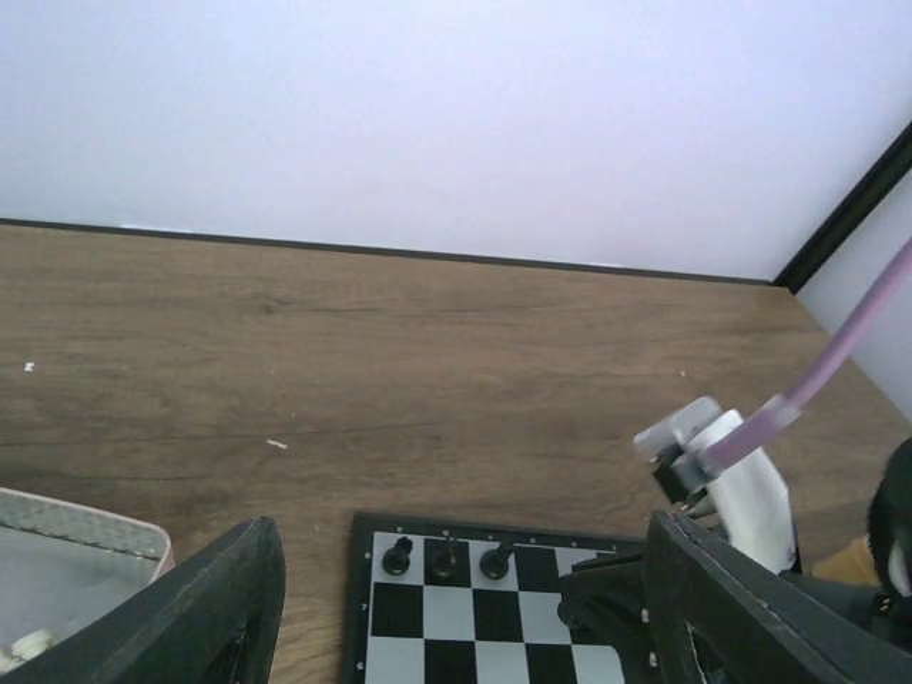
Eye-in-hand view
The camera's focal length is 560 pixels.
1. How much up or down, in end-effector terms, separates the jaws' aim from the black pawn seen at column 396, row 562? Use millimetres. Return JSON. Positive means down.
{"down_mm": 197}
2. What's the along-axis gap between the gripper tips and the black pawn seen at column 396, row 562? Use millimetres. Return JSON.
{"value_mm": 188}
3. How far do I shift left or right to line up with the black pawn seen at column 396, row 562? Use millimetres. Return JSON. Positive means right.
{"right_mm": -41}
